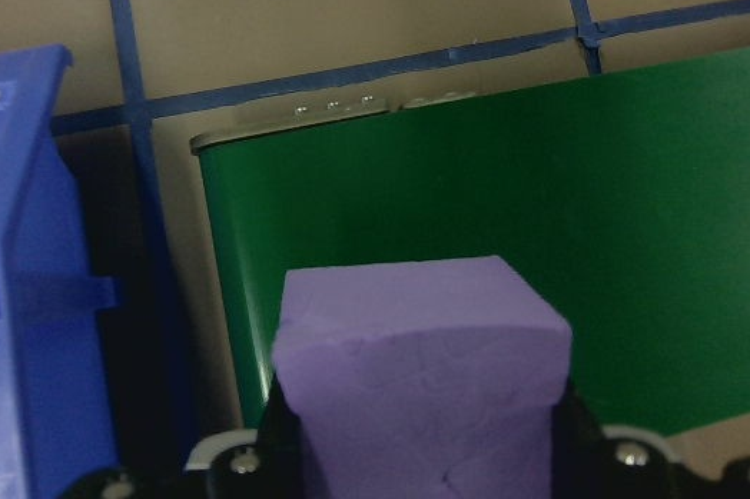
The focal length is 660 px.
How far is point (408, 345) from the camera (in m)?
0.126
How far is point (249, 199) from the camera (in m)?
0.261
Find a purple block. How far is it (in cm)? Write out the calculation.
Position in the image: (422, 371)
Opposite edges: (278, 377), (566, 377)
Span in the image = 566 - 278 = 288 px
True span ≈ 5.6 cm
Depth = focal length · true span / span in the image = 660 · 5.6 / 288 = 12.8 cm
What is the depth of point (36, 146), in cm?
22.8
